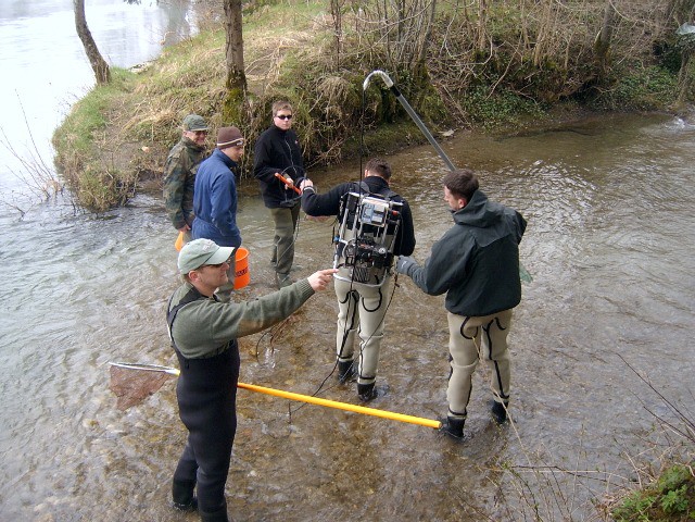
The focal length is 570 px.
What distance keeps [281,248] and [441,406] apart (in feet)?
8.54

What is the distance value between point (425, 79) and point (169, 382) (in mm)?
9712

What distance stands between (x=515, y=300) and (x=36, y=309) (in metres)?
5.27

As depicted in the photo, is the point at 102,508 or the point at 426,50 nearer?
the point at 102,508

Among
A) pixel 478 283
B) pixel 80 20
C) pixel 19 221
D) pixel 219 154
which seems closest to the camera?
pixel 478 283

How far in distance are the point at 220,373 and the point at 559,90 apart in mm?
13705

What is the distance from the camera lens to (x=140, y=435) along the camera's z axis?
4.43 metres

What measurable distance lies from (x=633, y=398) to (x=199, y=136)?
14.8 ft

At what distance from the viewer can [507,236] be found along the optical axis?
379 cm

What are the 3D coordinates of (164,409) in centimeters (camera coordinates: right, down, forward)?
(-150, 121, 470)

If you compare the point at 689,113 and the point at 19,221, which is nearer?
the point at 19,221

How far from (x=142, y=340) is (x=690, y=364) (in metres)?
5.06

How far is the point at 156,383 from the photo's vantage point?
503cm

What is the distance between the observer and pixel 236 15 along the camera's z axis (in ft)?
30.0

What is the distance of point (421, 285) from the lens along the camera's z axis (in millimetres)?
3920

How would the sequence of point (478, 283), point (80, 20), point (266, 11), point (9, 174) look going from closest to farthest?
1. point (478, 283)
2. point (9, 174)
3. point (80, 20)
4. point (266, 11)

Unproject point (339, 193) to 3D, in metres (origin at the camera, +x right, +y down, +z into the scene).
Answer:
(-0.06, -0.52, 4.36)

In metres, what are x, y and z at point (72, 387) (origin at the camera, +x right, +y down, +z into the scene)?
(-2.42, 1.11, 5.04)

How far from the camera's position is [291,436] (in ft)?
14.4

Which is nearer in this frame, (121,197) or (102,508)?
(102,508)

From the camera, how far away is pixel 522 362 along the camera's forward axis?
203 inches

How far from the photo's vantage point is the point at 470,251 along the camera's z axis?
3707mm

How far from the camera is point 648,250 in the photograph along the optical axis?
7.22m
